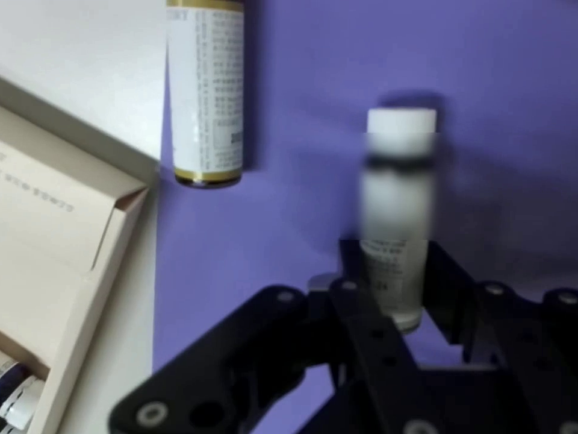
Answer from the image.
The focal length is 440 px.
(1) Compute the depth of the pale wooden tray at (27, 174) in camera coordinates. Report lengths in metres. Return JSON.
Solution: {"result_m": 0.150}
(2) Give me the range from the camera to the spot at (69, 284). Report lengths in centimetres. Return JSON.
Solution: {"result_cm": 19.7}
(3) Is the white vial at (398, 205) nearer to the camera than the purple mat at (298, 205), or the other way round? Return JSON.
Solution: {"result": "white vial"}
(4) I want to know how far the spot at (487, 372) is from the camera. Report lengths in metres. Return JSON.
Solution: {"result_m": 0.093}
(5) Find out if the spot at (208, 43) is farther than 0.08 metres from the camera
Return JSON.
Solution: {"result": true}
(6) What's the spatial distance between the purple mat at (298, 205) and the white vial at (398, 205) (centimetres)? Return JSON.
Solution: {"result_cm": 4.3}
